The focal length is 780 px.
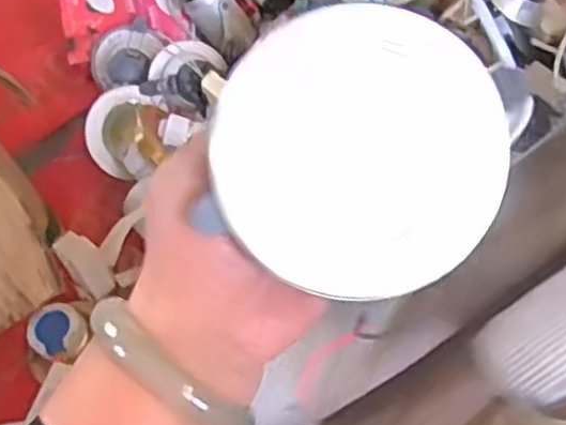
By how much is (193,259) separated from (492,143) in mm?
110

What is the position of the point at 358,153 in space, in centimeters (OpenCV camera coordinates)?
(2.6, -2.0, 26.5)

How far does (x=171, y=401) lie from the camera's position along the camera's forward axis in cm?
28.9

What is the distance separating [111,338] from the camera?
0.289 meters

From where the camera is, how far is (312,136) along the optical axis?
261mm

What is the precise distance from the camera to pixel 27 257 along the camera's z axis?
58.8 cm

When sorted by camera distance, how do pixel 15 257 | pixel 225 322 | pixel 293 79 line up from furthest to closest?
pixel 15 257, pixel 225 322, pixel 293 79

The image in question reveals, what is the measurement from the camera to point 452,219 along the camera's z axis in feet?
0.873

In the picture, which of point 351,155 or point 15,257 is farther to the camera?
point 15,257

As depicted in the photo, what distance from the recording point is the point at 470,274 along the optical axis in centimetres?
30.5

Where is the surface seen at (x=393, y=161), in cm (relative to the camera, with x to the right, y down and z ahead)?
(3.8, -1.8, 26.5)

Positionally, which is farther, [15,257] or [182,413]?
[15,257]

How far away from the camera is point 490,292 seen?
0.977ft

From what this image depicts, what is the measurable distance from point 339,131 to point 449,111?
0.125ft

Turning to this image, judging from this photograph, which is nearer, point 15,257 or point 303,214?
point 303,214

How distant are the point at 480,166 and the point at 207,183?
9.3cm

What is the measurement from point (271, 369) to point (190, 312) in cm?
10.2

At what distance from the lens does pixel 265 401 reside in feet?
1.204

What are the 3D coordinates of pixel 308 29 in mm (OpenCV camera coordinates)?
(9, -59, 251)

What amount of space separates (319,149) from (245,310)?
0.217ft

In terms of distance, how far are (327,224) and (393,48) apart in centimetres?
6.3

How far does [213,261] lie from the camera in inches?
10.76

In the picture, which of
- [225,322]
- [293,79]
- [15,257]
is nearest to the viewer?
[293,79]
